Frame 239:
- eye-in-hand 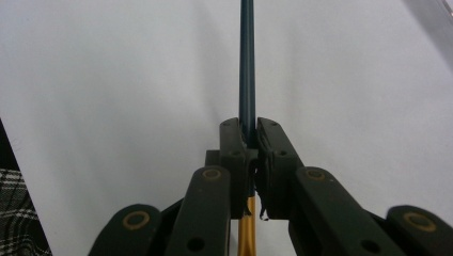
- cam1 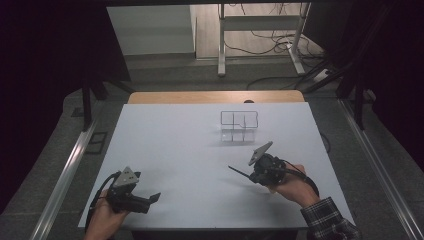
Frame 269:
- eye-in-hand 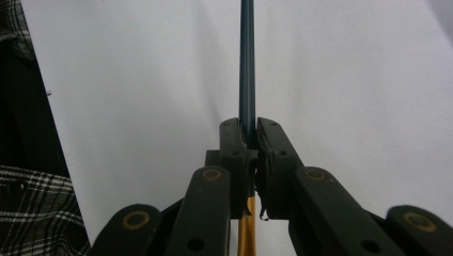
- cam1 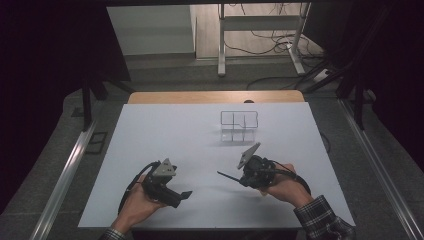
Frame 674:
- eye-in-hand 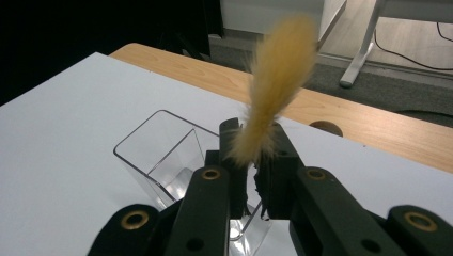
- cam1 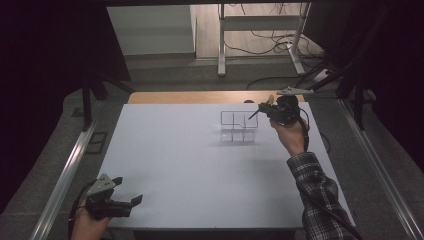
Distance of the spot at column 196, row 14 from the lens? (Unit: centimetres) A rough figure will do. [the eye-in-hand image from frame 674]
130 cm
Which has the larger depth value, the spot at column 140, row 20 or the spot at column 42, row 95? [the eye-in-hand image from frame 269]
the spot at column 42, row 95
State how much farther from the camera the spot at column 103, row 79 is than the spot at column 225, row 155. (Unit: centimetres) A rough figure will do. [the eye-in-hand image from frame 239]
8 cm
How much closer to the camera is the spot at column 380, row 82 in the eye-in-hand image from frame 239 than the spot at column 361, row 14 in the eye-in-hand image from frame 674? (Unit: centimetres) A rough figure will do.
179 cm
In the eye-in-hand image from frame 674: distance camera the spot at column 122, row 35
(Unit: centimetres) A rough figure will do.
109 cm
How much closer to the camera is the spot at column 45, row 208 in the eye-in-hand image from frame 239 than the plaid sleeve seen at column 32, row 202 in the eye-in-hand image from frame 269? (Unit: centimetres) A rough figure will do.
4 cm
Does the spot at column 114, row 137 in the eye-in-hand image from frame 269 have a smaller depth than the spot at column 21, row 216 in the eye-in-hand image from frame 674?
yes
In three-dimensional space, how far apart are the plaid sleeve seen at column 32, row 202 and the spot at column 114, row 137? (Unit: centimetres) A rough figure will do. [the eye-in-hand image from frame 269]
10 cm
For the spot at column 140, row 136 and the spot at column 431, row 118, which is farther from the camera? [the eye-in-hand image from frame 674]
the spot at column 431, row 118
